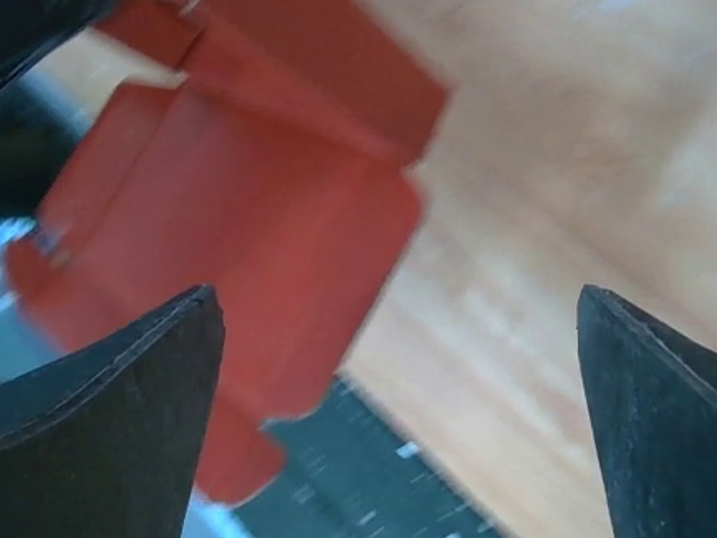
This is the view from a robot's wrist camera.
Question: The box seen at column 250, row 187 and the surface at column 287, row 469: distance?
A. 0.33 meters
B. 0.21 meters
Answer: B

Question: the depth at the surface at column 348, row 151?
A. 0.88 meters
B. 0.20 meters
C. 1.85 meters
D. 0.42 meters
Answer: B

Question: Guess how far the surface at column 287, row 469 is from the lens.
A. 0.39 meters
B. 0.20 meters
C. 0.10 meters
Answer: A

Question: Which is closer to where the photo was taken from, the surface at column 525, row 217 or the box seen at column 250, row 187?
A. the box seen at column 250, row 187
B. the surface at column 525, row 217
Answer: A

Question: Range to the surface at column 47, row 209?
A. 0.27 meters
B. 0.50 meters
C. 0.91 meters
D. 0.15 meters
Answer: A

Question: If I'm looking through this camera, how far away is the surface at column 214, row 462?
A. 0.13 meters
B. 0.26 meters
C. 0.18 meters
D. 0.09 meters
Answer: C

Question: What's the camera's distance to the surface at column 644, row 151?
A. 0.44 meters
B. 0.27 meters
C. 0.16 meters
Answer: B

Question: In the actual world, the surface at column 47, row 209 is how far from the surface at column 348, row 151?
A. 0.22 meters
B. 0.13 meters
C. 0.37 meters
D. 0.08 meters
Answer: B

